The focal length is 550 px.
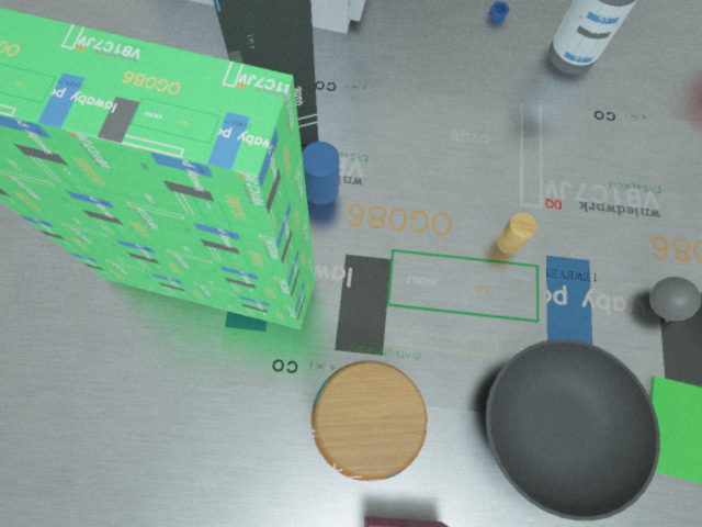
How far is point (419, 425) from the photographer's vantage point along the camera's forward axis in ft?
1.224

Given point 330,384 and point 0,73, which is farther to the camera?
point 330,384

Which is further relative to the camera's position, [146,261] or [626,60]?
[626,60]

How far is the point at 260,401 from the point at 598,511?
0.284m

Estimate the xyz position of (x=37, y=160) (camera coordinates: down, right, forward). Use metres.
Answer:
(-0.050, -0.151, 0.266)

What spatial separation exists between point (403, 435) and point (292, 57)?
29.6cm

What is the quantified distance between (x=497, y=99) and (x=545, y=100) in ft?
0.169

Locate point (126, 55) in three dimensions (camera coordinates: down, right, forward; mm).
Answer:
(-89, -96, 237)

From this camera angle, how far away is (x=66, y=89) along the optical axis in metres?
0.230

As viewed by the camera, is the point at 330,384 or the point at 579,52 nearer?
the point at 330,384

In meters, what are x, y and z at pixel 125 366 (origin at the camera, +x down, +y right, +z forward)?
(0.090, -0.198, 0.482)

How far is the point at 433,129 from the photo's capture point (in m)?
0.568

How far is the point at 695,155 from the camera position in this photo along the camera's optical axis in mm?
566

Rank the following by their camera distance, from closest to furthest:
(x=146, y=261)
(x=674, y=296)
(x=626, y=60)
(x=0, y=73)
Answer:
(x=0, y=73) → (x=146, y=261) → (x=674, y=296) → (x=626, y=60)

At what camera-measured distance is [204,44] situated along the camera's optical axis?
0.595 m

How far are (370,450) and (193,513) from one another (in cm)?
17.9

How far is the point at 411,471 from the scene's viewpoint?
46.1 centimetres

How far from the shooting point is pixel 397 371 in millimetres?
384

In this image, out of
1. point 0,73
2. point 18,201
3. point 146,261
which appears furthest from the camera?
point 146,261

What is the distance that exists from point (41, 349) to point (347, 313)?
0.272m

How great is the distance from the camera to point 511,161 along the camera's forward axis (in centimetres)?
55.8

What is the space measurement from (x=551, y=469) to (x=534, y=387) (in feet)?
0.222

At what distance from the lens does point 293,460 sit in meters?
0.461
